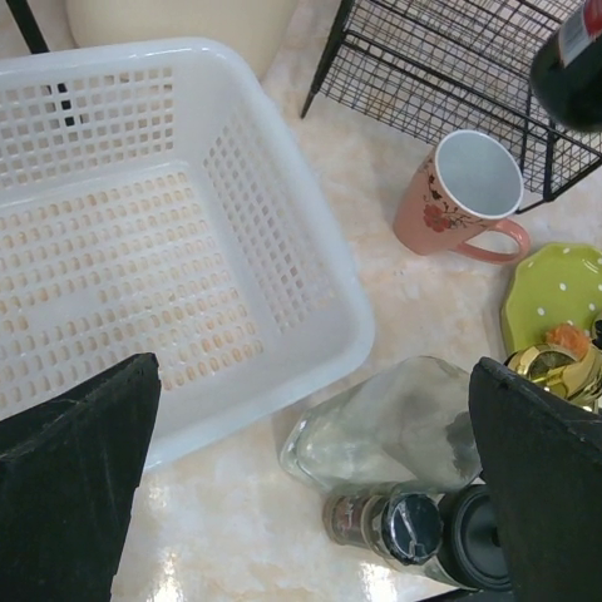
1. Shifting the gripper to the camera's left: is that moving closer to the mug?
no
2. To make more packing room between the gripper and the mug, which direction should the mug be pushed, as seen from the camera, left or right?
right
